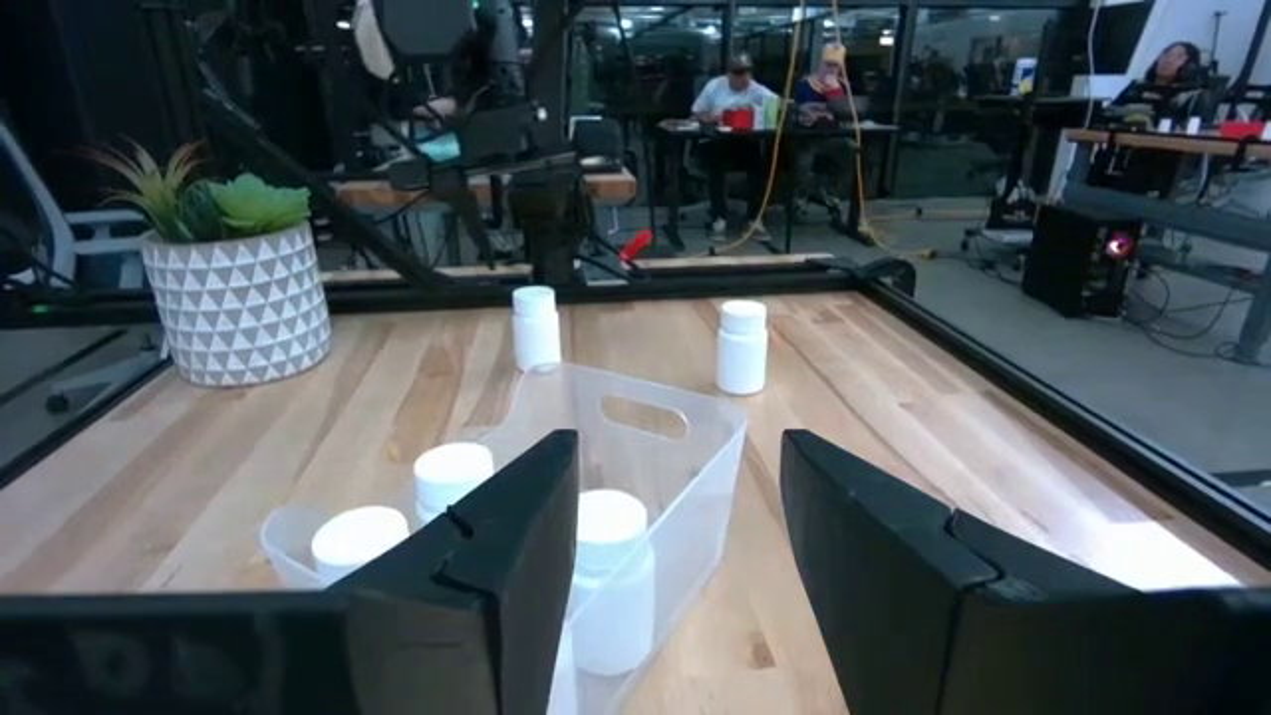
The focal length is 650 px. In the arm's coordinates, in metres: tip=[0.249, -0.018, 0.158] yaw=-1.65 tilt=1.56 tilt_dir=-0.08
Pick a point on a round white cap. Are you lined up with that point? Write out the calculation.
Round white cap: at (457, 465)
Going straight down, the gripper lands: below the image
Error right in the image ≈ -0.095 m
Error up in the image ≈ 0.163 m
Image right, in the arm's axes = (cos(yaw), sin(yaw)) = (cos(-1.65), sin(-1.65)) = (-0.079, -0.997)
Image up, in the arm's axes = (-sin(yaw), cos(yaw)) = (0.997, -0.079)
Move = error right · image right + error up · image up = -0.095 · (-0.079, -0.997) + 0.163 · (0.997, -0.079) = (0.170, 0.082) m
New position = tip + move = (0.249, -0.018) + (0.170, 0.082) = (0.419, 0.064) m
Length of the move = √(0.170² + 0.082²) = 0.189 m
Lined up (within 0.02 m)? 0.189 ≥ 0.02, so no
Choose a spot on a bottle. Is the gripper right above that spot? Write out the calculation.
Bottle: at (743, 316)
Going straight down, the gripper lands: below the image
Error right in the image ≈ 0.072 m
Error up in the image ≈ 0.391 m
Image right, in the arm's axes = (cos(yaw), sin(yaw)) = (cos(-1.65), sin(-1.65)) = (-0.079, -0.997)
Image up, in the arm's axes = (-sin(yaw), cos(yaw)) = (0.997, -0.079)
Move = error right · image right + error up · image up = 0.072 · (-0.079, -0.997) + 0.391 · (0.997, -0.079) = (0.384, -0.103) m
New position = tip + move = (0.249, -0.018) + (0.384, -0.103) = (0.633, -0.121) m
Length of the move = √(0.384² + (-0.103)²) = 0.398 m
Lined up (within 0.02 m)? 0.398 ≥ 0.02, so no
